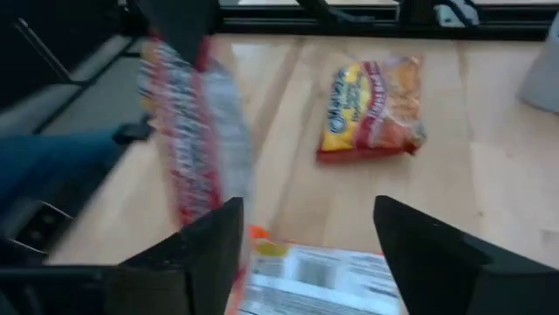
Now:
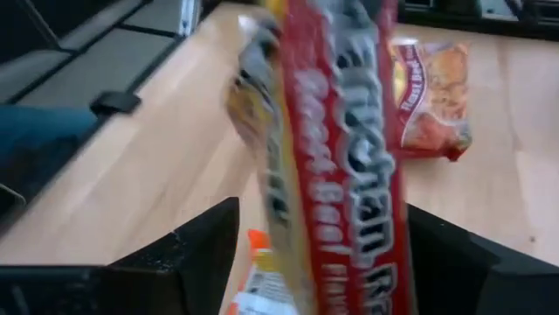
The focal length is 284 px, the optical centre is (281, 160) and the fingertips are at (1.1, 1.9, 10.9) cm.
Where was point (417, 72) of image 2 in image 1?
[380, 84]
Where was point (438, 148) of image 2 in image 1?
[399, 146]
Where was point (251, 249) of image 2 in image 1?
[253, 240]
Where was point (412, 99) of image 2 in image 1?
[376, 107]
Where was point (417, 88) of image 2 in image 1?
[380, 98]
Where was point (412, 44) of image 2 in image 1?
[375, 60]
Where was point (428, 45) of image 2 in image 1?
[387, 61]
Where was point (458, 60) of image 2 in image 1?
[413, 72]
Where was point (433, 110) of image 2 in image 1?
[394, 115]
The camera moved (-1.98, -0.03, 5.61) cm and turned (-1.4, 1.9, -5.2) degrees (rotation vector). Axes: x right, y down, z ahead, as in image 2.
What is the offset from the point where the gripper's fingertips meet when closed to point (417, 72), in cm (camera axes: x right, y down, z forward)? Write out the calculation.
Match in image 1: (380, 84)
Lens distortion: small
Without the rotation = (380, 84) rotated by (1.4, -1.9, 5.2) degrees = (377, 86)
Parallax in x = 377 - 417 = -40 px
Pixels from centre = 377 - 281 = 96 px
Depth = (focal length * move right - pixels from centre * move ahead) / parallax = (284 * (-1.98) - 96 * 5.61) / (-40) = (-562.32 - 538.56) / (-40) = -1100.88 / (-40) = 27.5 cm
Right of the camera: about 13.3 cm
Down from the camera: about -8.6 cm
Offset = (right, down, depth) - fingertips = (13.3, -8.6, 27.5) - (1.1, 1.9, 10.9) = (12.2, -10.5, 16.6) cm
Would closing now pinch that exact spot? no
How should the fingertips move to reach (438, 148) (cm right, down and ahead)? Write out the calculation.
Match in image 1: (399, 146)
Lens distortion: small
Without the rotation = (399, 146) rotated by (1.4, -1.9, 5.2) degrees = (389, 149)
Parallax in x = 389 - 438 = -49 px
Pixels from centre = 389 - 281 = 108 px
Depth = (focal length * move right - pixels from centre * move ahead) / parallax = (284 * (-1.98) - 108 * 5.61) / (-49) = (-562.32 - 605.88) / (-49) = -1168.2 / (-49) = 23.8 cm
Right of the camera: about 13.3 cm
Down from the camera: about -1.1 cm
Offset = (right, down, depth) - fingertips = (13.3, -1.1, 23.8) - (1.1, 1.9, 10.9) = (12.2, -3.0, 12.9) cm
Would closing now pinch that exact spot? no
